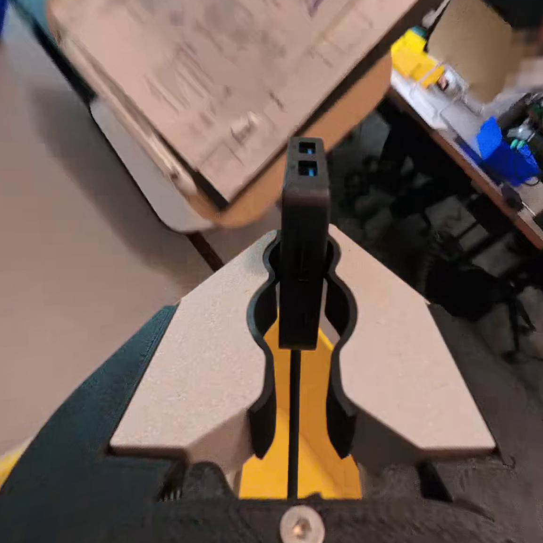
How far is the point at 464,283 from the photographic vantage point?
1.877 meters

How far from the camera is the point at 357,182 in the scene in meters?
2.293

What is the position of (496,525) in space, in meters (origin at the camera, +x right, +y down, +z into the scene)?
(0.030, 0.034, 0.049)

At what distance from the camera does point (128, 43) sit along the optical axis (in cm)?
38.7

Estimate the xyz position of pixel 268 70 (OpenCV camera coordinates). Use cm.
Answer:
(0.1, -18.7, 34.9)

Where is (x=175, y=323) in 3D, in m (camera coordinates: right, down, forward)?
(-0.021, 0.012, 0.090)

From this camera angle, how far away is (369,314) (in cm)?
8.9

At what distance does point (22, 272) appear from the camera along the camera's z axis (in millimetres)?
359

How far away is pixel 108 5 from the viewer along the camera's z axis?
393 mm

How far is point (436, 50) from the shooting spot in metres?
1.366

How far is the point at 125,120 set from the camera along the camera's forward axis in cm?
37.8

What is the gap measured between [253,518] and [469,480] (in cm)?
3.3

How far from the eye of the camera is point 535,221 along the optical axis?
1.330m
